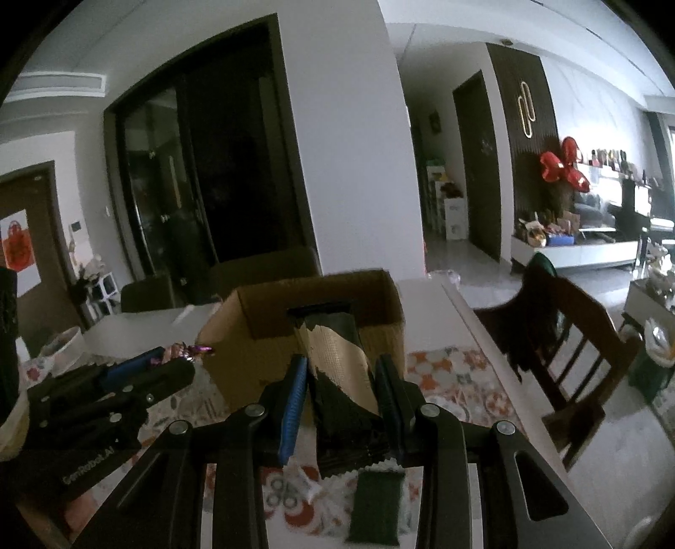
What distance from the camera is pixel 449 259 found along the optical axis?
2.747m

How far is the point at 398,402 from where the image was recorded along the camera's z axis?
0.080 m

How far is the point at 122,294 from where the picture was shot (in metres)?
0.836

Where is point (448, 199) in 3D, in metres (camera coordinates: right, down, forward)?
(1.403, -1.204, 3.089)

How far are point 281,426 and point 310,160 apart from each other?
1.384 meters

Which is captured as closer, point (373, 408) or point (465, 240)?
point (373, 408)

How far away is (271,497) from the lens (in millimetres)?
215

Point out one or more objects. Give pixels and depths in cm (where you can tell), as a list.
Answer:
- dark green packet (375,507): 18.8 cm
- wooden chair (561,338): 38.4 cm
- bowl (58,342)

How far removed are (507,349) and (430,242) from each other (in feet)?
10.068

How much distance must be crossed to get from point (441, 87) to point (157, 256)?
3.957 metres

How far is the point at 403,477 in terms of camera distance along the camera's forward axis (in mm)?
214

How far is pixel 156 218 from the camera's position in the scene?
153.0 cm

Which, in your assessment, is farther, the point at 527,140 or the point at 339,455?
the point at 527,140

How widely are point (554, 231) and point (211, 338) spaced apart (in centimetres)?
247.9

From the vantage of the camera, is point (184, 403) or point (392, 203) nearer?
point (184, 403)

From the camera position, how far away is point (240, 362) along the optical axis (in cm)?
25.9

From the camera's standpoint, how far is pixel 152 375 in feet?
0.357

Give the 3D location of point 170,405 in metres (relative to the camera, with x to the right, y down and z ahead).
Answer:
(-0.308, 0.205, 0.360)
